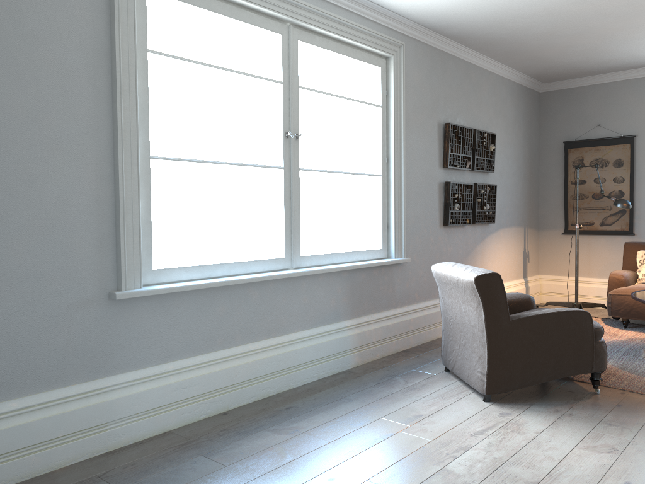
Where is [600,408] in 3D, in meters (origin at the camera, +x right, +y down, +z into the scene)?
(1.62, 0.99, 3.26)

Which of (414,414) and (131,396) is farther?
(414,414)

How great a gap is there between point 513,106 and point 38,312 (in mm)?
5531

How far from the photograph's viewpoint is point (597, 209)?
6595 mm

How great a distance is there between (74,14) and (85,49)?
0.16 meters

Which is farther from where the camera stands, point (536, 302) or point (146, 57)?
point (536, 302)

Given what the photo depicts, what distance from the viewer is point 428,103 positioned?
5.01 metres

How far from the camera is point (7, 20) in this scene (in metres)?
2.39

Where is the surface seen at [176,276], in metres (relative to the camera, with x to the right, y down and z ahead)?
(-0.81, 0.21, 3.09)

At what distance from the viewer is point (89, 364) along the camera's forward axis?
269 cm

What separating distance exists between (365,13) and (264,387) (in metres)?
2.83

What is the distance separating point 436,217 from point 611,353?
181 centimetres

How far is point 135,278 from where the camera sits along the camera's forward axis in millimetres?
2845

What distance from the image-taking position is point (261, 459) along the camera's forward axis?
2.62 meters

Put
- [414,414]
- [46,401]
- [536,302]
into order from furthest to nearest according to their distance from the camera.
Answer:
[536,302] > [414,414] > [46,401]

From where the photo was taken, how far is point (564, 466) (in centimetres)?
252

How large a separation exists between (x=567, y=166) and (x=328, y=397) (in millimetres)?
4793

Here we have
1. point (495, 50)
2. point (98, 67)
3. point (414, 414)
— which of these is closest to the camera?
point (98, 67)

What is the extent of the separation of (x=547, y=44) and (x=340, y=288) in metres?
3.21

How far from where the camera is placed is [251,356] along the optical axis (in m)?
3.44

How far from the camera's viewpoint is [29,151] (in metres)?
2.47

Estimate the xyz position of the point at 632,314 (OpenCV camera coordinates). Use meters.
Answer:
(2.90, 0.71, 5.22)

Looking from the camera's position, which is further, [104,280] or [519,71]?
[519,71]
